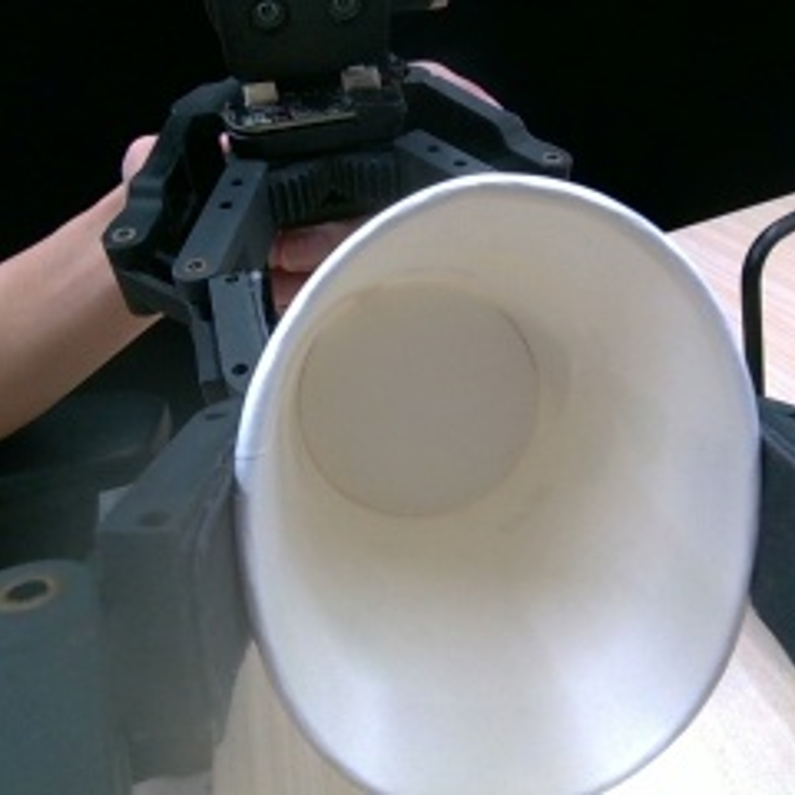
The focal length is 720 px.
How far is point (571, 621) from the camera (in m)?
0.112
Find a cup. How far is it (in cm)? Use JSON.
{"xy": [481, 498], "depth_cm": 16.2}
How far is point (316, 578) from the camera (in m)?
0.104
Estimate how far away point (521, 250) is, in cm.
10.0
